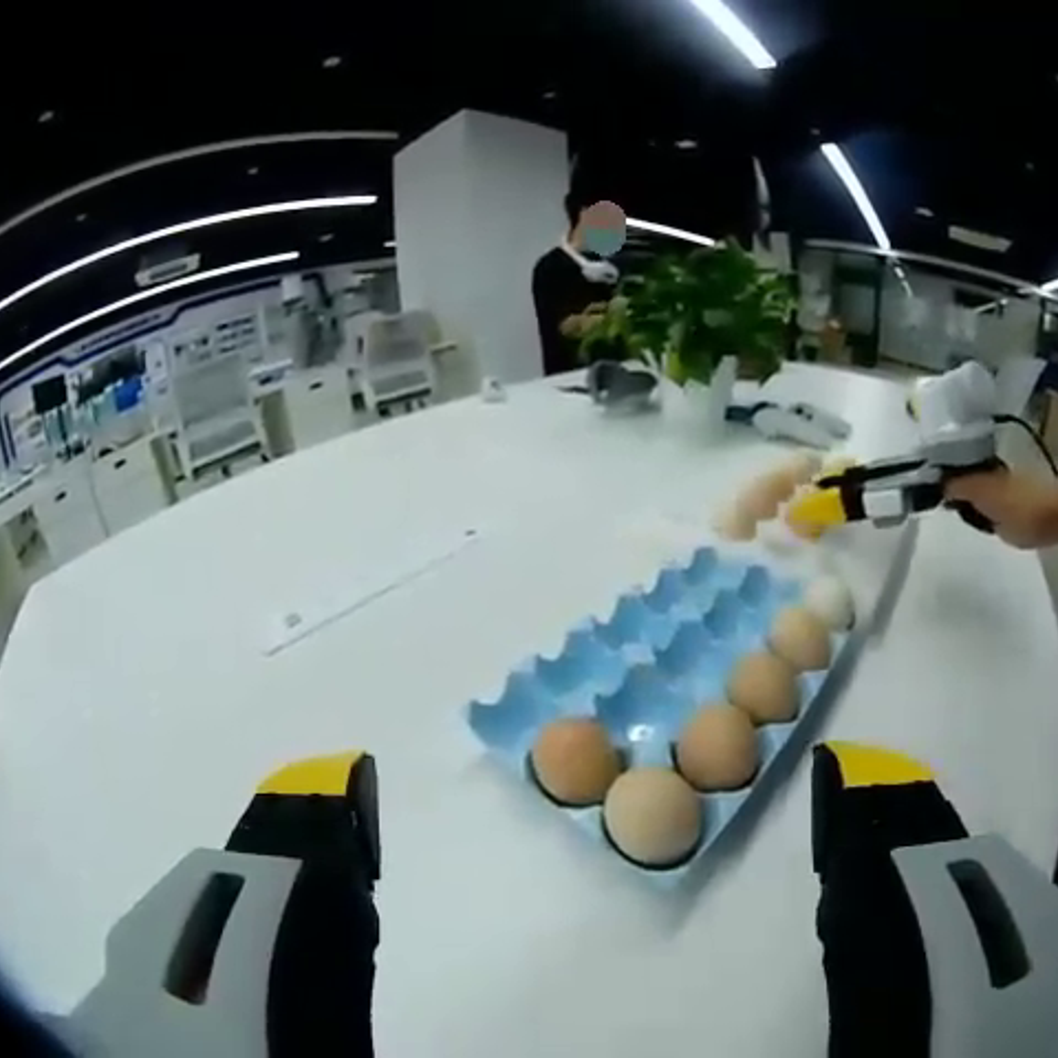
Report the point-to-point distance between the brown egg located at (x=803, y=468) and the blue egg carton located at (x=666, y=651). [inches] 12.0 inches.
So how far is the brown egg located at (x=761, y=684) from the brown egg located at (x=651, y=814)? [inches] 3.4 inches.
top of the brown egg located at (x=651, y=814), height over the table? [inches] 1.9 inches.
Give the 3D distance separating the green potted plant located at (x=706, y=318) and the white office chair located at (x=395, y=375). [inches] 87.7 inches.
